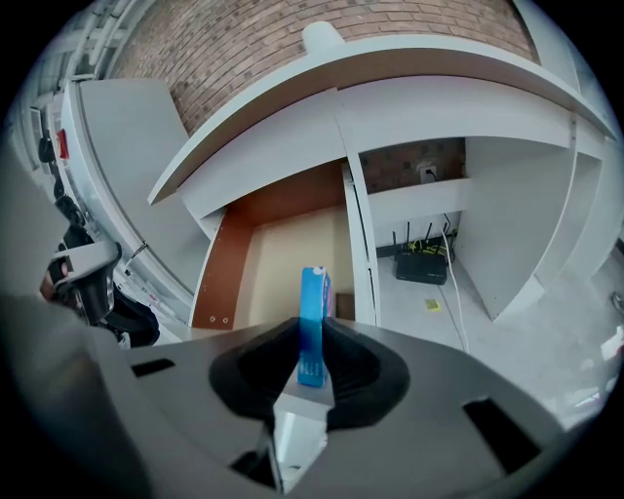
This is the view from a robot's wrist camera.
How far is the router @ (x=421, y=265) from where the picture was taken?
25.2in

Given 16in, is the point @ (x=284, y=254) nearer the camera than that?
yes

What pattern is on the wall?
The wall has a brick pattern.

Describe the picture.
A gripper holds a slim blue box over an open drawer in a white desk, with a black router on the floor below and a brick-patterned wall behind.

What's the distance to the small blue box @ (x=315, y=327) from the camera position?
4.1in

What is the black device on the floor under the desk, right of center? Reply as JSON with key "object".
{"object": "router"}

